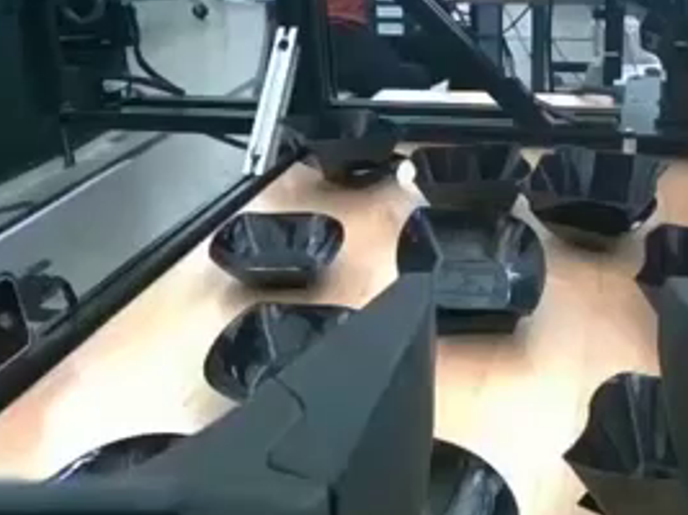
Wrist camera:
Q1. What depth does the camera see the plates seen at (x=650, y=457) at?
A1. 33.2 cm

Q2. what depth is the surface at (x=210, y=284) at
A2. 59.3 cm

Q3. From the viewpoint of this shot, is the surface at (x=331, y=109) under 200 cm away? Write 1 for yes and 0 for no.
A3. 1

Q4. Checking: how far is the surface at (x=307, y=382) from my camera right now?
A4. 7.6 cm

Q5. From the camera's point of view, which is nearer: the surface at (x=405, y=336) or the surface at (x=550, y=384)?
A5. The surface at (x=405, y=336)

Q6. Is the surface at (x=161, y=402) less than 30 cm out from the lens? Write 1 for yes and 0 for no.
A6. 0

Q7. What's the range from the camera to the surface at (x=328, y=359)?
A7. 8.1 cm

